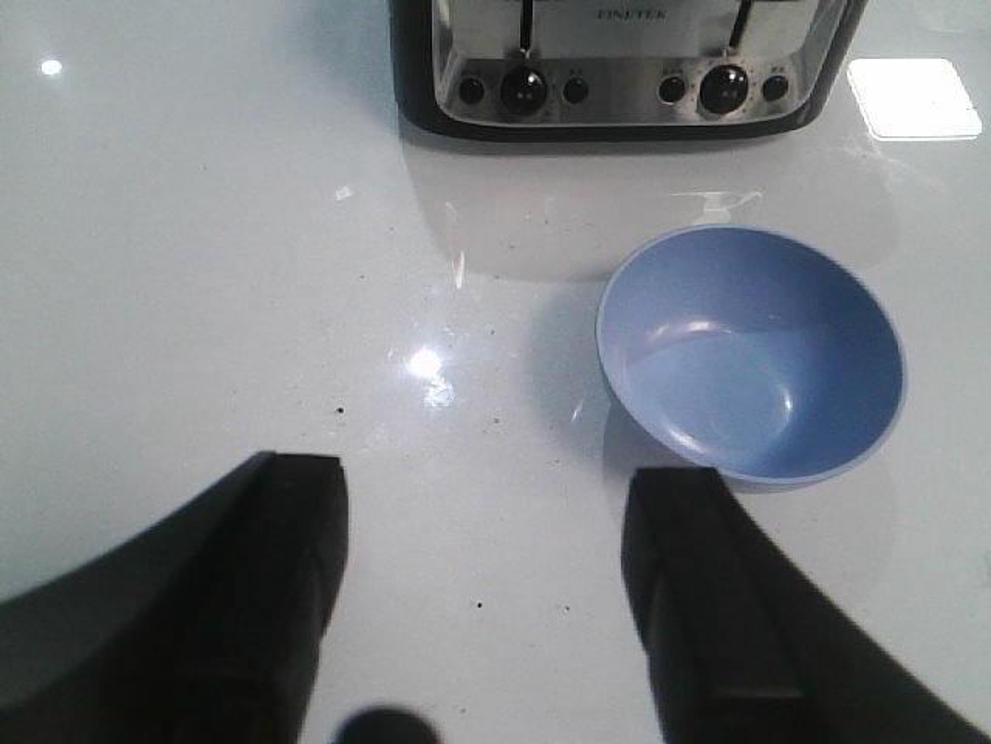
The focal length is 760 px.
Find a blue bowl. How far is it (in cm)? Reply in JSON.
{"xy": [748, 352], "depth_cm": 39.0}
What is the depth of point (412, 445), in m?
0.366
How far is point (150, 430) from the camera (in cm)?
36.9
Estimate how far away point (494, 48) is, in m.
0.421
